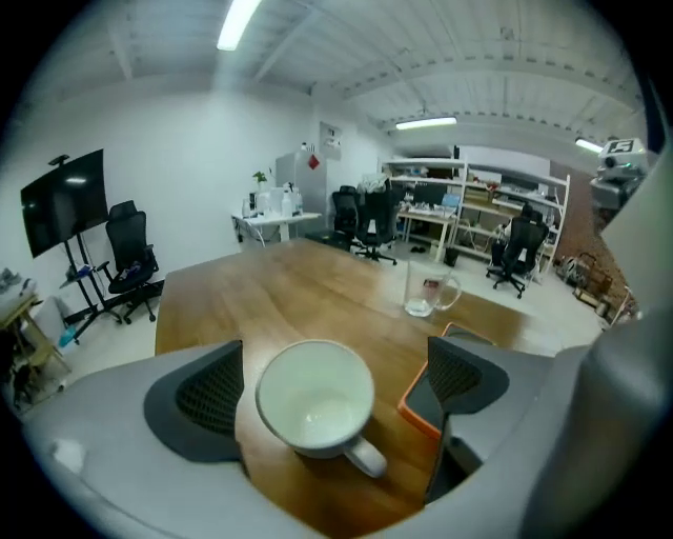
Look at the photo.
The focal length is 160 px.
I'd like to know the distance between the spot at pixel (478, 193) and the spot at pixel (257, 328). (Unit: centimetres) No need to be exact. That's roughly 361 cm.
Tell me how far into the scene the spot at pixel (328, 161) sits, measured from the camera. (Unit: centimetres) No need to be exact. Maybe 239 cm.
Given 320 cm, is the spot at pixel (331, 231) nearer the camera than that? yes
